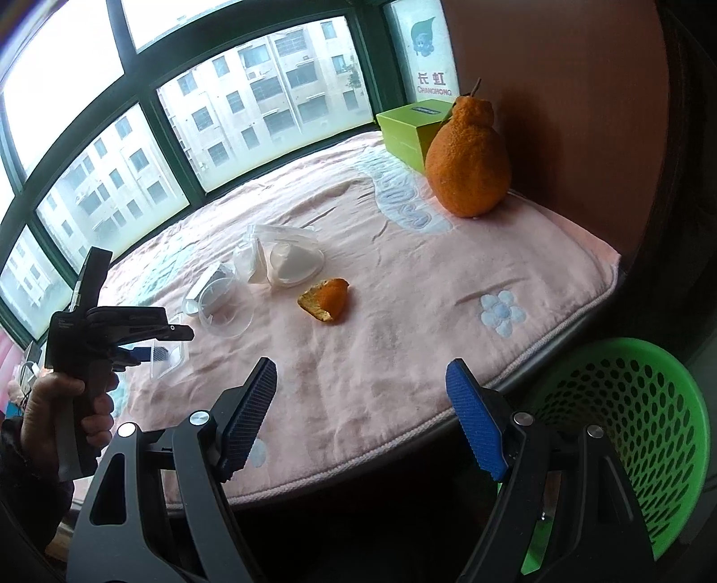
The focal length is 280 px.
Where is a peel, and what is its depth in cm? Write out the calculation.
Location: (326, 300)
Edge pixels: (313, 316), (341, 278)
Size in pixels = √((341 - 313)² + (316 - 278)²) = 47 px
Actual size ≈ 4.5 cm
Depth = focal length × actual size / size in pixels = 280 × 4.5 / 47 = 26.8 cm
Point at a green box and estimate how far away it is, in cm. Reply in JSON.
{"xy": [410, 130], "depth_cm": 37.6}
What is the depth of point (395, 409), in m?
0.181
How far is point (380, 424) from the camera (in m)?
0.176
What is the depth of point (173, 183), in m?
0.621
